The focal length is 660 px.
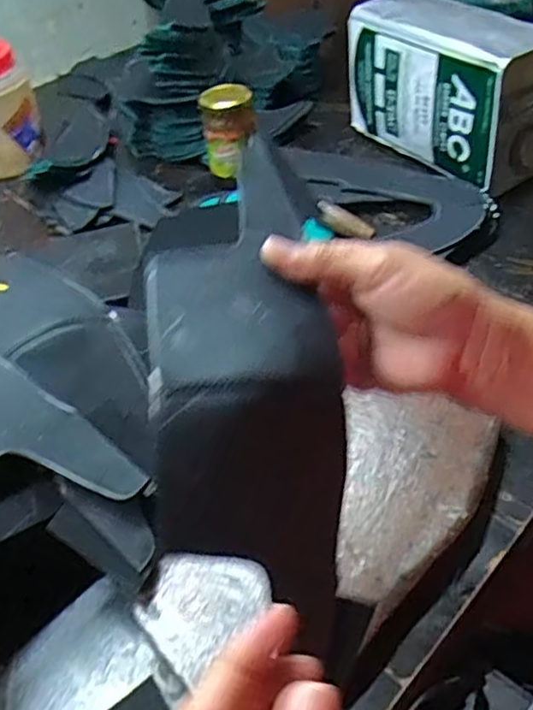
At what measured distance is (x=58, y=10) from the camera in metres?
1.466

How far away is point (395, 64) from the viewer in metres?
0.709

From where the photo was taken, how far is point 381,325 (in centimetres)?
33.4

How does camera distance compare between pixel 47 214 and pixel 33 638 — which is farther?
pixel 47 214

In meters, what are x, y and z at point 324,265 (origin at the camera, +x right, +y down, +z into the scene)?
(0.029, -0.044, 0.317)

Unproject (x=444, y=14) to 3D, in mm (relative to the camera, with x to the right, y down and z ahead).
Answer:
(193, -370, 684)

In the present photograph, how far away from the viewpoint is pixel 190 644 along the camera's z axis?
15.09 inches

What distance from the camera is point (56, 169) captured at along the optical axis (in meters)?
0.760

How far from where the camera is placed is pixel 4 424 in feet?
1.345

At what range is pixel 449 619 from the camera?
1.303 ft

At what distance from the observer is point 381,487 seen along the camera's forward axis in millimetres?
443

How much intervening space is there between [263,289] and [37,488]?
206 mm

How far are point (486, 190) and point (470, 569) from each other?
1.358 feet

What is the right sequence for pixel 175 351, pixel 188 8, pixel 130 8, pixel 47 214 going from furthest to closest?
pixel 130 8
pixel 188 8
pixel 47 214
pixel 175 351

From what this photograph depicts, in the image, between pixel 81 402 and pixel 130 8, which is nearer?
pixel 81 402

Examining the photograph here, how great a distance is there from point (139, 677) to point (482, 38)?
61.6 cm

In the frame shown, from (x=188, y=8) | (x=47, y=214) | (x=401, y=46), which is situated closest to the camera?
(x=401, y=46)

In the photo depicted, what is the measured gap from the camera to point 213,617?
393 mm

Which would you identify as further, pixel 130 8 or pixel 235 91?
pixel 130 8

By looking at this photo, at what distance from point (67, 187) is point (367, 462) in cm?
51.6

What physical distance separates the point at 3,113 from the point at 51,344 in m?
0.505

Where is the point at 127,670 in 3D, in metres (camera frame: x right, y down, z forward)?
(-0.080, 0.182, 0.397)

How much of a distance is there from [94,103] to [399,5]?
0.512 meters
